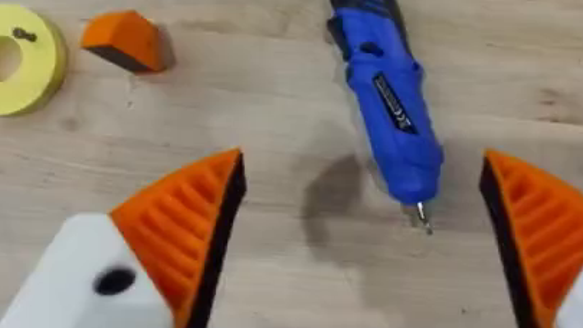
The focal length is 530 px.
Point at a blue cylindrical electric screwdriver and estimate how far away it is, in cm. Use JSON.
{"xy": [366, 23], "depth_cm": 38.1}
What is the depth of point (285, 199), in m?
0.408
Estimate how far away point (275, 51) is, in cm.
42.0
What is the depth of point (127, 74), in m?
0.420
